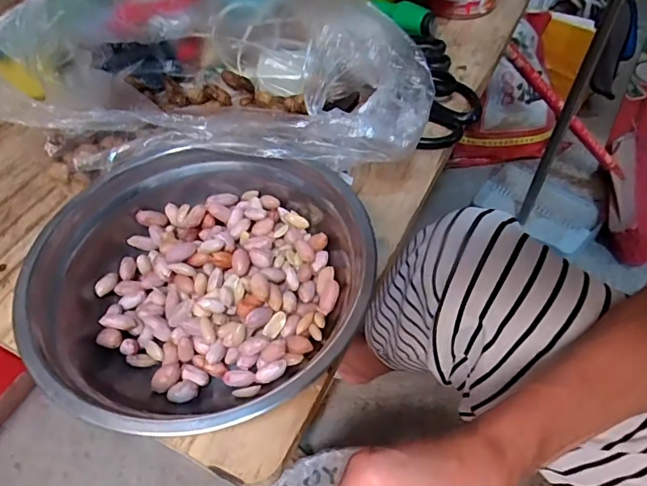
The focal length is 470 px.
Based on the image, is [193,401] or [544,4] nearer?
[193,401]

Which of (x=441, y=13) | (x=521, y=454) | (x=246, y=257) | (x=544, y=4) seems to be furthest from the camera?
(x=544, y=4)

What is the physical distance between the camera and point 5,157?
434 millimetres

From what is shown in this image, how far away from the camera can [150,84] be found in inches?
18.30

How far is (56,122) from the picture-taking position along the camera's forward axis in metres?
0.316

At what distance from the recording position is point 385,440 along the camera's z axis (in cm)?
79.2

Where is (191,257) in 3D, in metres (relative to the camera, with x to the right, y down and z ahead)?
(-0.088, 0.009, 0.313)

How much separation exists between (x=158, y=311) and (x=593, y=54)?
27.87 inches

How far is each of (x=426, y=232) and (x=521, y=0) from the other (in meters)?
0.365

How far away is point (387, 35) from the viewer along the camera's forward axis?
1.136ft

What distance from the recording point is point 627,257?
38.31 inches

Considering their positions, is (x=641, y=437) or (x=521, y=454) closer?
(x=521, y=454)

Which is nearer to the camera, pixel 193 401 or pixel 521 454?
pixel 521 454

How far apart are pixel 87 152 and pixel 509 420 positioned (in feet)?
1.117

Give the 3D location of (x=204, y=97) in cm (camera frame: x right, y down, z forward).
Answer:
(-11.5, -14.0, 45.4)

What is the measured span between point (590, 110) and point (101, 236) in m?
1.455

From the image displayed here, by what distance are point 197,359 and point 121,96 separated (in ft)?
0.635

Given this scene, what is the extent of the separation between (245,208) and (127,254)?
0.090 meters

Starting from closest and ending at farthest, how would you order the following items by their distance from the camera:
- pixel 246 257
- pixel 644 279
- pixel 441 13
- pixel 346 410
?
pixel 246 257 → pixel 441 13 → pixel 346 410 → pixel 644 279

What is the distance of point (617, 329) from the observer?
0.295 m

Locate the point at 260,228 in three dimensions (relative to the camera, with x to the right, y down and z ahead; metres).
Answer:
(-0.044, -0.010, 0.325)

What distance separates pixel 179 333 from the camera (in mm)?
291

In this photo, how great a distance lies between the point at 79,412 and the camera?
0.220 m
